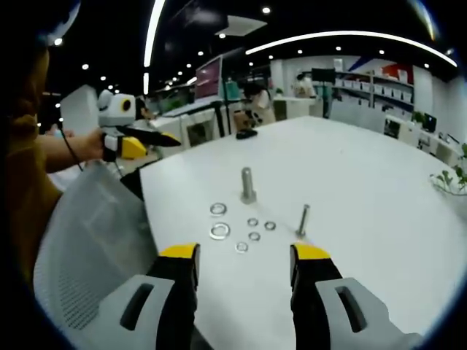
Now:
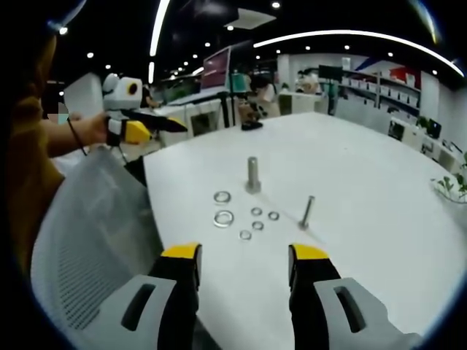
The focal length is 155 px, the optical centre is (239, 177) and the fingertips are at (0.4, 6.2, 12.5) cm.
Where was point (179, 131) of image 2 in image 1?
[173, 145]
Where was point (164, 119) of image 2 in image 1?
[158, 135]
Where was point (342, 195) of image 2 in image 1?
[339, 199]
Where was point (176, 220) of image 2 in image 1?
[174, 233]
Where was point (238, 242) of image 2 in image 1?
[235, 254]
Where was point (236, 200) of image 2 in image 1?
[232, 212]
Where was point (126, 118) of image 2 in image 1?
[122, 134]
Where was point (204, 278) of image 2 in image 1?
[203, 284]
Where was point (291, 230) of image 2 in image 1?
[288, 239]
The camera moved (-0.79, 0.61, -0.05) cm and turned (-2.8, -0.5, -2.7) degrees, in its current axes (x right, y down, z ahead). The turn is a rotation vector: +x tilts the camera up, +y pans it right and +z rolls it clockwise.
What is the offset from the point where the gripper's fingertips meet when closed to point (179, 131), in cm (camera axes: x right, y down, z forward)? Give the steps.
In image 1: (173, 145)
Lens distortion: small
With the camera's turn undone = (173, 145) rotated by (2.8, 0.5, 2.7) degrees = (176, 134)
Disparity in x = 176 - 179 = -3 px, too small to triangulate
Depth by eye ≈ 26.8 cm
Right of the camera ≈ -11.5 cm
Down from the camera ≈ -8.7 cm
From the fingertips = (right, down, depth) - fingertips = (-11.5, -8.7, 26.8) - (0.4, 6.2, 12.5) = (-11.9, -14.9, 14.3) cm
Between the fingers? no
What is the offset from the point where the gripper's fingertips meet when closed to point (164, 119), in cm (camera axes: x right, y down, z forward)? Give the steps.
In image 1: (158, 135)
Lens distortion: too large to triangulate
Depth by eye ≈ 25.9 cm
Right of the camera ≈ -14.5 cm
Down from the camera ≈ -11.2 cm
From the fingertips = (right, down, depth) - fingertips = (-14.5, -11.2, 25.9) - (0.4, 6.2, 12.5) = (-14.9, -17.4, 13.4) cm
Between the fingers? no
